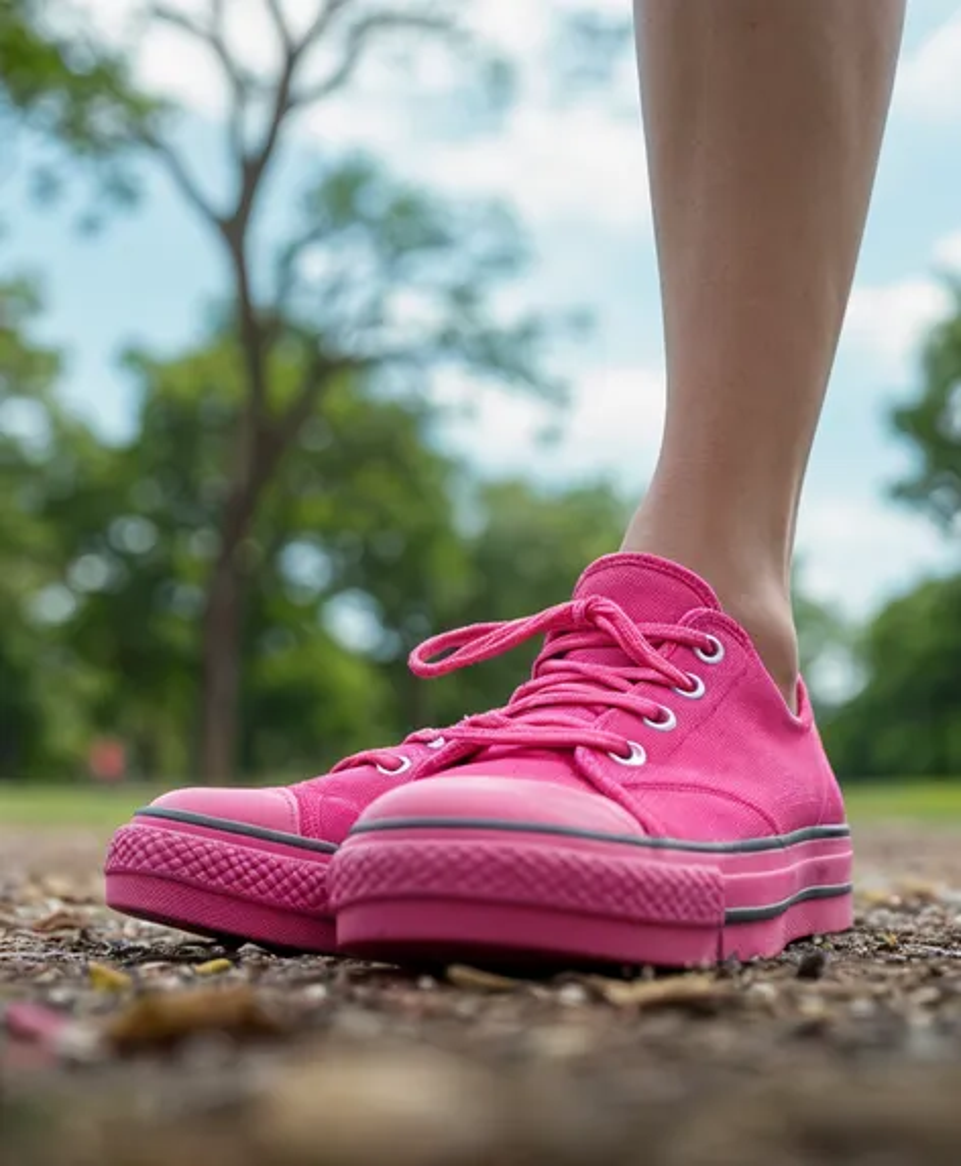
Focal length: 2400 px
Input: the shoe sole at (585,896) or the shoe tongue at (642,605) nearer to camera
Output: The shoe sole.
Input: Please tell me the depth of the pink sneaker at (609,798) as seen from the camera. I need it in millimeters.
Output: ~813 millimetres.
